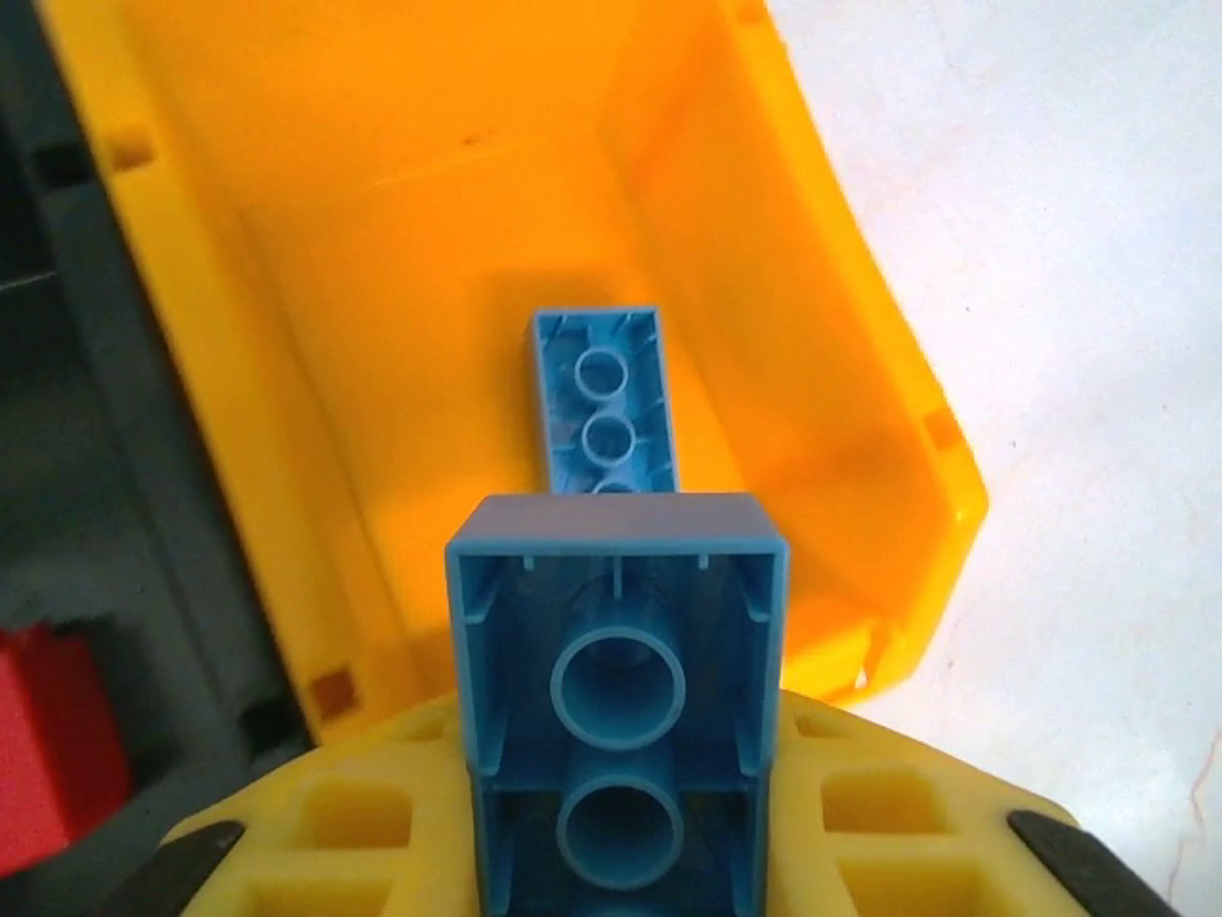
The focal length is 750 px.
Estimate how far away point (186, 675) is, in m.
0.17
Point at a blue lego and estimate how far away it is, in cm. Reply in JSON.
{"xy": [617, 625], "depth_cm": 7.0}
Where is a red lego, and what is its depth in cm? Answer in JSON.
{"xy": [65, 778], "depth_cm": 14.3}
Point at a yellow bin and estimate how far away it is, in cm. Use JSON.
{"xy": [354, 186], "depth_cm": 19.2}
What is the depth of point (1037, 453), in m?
0.23
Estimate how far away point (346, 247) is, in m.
0.19
